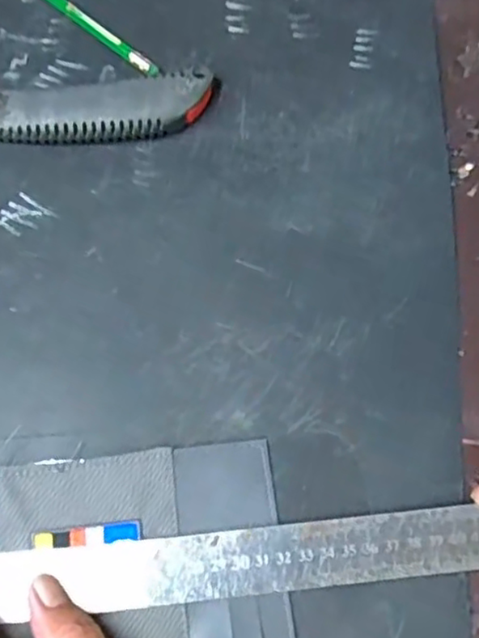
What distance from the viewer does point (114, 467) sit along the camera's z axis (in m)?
0.30

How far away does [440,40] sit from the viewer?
1.282 ft

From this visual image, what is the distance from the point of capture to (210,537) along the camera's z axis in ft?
0.96

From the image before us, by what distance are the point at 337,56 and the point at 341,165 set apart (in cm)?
7.5

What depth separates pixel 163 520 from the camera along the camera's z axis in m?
0.30

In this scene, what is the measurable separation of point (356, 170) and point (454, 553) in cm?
19.9

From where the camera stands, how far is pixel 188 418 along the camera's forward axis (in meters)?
0.31

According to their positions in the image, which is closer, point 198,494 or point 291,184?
point 198,494

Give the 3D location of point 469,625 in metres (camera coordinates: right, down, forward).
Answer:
(0.103, 0.138, 0.294)

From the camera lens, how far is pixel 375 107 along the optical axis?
1.202 ft

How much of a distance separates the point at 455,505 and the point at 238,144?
0.22 metres

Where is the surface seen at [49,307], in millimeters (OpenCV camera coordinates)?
(-96, -6, 325)

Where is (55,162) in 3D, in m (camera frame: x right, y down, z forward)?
(-0.101, -0.086, 0.352)

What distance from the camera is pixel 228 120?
36.6 cm

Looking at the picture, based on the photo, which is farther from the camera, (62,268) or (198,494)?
(62,268)

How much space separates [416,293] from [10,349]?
0.21 meters

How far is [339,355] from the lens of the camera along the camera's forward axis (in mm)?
328

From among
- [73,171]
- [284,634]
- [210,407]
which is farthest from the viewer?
[73,171]

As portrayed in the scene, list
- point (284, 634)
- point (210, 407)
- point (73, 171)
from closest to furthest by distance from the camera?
point (284, 634) < point (210, 407) < point (73, 171)

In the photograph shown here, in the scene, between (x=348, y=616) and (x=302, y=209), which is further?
(x=302, y=209)

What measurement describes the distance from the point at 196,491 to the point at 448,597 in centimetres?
12.4

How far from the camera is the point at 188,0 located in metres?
0.39

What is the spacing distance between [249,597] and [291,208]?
0.19 m
